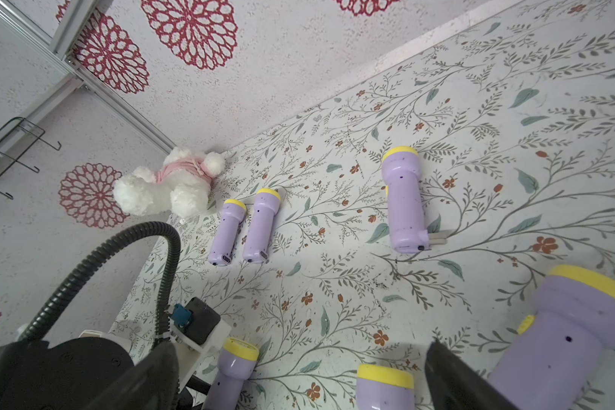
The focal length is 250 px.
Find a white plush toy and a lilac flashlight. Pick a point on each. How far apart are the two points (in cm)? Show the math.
White plush toy: pixel (140, 194), depth ~ 51.6 cm
Lilac flashlight: pixel (233, 211), depth ~ 49.5 cm
Difference across the image ~ 19.9 cm
Depth difference = 51.6 - 49.5 = 2.1 cm
Total distance = sqrt(difference across the image**2 + depth difference**2) = sqrt(19.9**2 + 2.1**2) = 20.0 cm
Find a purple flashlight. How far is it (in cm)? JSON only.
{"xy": [591, 311], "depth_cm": 15.4}
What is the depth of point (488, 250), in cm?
24.1
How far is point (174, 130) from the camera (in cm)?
81.3
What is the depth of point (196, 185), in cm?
57.5
